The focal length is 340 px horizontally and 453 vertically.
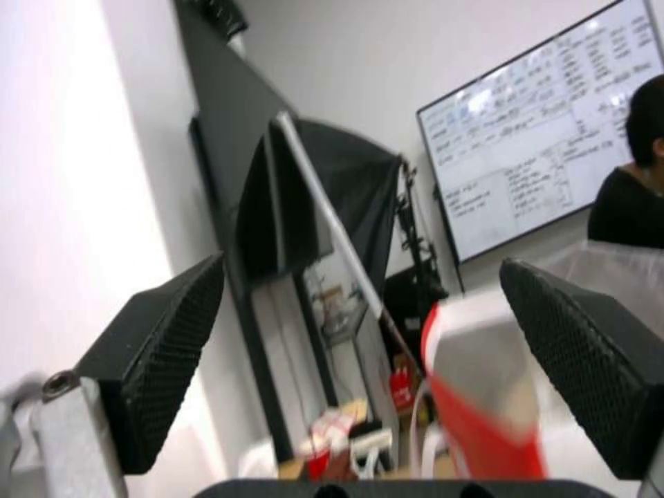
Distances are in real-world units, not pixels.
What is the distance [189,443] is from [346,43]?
242.1cm

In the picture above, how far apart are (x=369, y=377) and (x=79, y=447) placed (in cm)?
224.8

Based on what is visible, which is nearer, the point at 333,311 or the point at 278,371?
the point at 278,371

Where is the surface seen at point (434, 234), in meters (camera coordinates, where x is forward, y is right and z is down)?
(2.529, 0.769, -0.075)

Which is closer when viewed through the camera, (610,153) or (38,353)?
(38,353)

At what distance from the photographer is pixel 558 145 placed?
2.20m

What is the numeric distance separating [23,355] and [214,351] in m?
0.51

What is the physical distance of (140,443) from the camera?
0.248 feet

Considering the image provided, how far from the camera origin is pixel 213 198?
3.191ft

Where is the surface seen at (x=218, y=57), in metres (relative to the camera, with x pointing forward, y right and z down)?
(1.103, -0.378, -0.471)

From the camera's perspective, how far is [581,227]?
7.572ft

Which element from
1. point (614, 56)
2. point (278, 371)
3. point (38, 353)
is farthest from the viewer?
point (614, 56)

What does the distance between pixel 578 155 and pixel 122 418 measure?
8.926ft

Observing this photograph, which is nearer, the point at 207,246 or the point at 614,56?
the point at 207,246

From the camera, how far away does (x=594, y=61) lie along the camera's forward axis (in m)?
2.13

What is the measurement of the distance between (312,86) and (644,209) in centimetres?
218.0

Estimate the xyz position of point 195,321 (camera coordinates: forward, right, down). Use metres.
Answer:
(0.101, -0.041, 0.017)

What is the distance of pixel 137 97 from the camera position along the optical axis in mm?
989

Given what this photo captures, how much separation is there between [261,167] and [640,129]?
4.309 feet

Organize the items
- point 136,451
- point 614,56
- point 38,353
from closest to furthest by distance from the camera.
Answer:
1. point 136,451
2. point 38,353
3. point 614,56

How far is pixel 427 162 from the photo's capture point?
8.196 ft

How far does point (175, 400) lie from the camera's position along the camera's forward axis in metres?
0.09

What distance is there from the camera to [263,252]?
3.614ft
